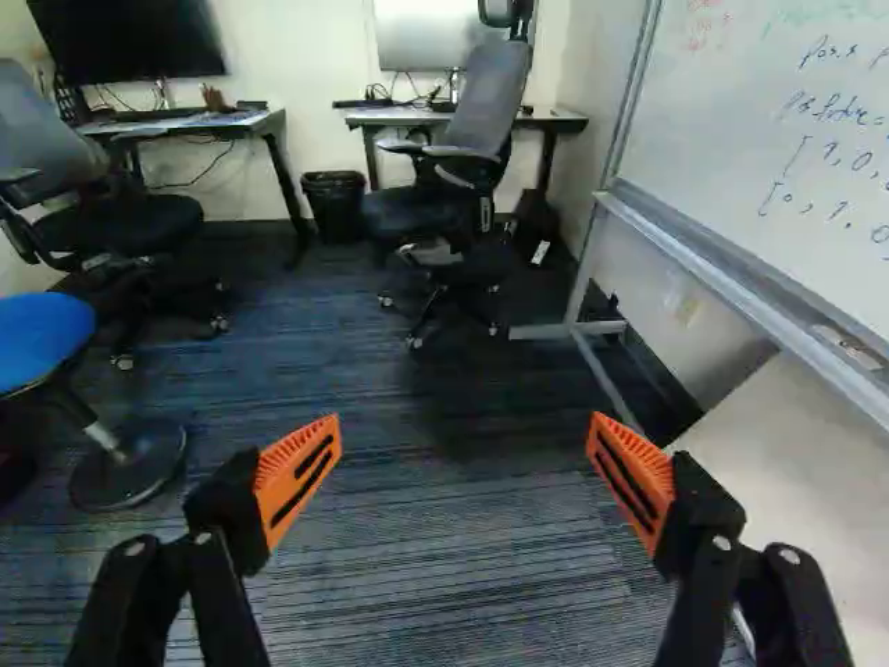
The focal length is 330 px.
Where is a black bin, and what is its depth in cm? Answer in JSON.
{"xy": [335, 206], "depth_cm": 209.1}
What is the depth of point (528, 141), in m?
2.174
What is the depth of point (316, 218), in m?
2.163
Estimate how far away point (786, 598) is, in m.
0.087
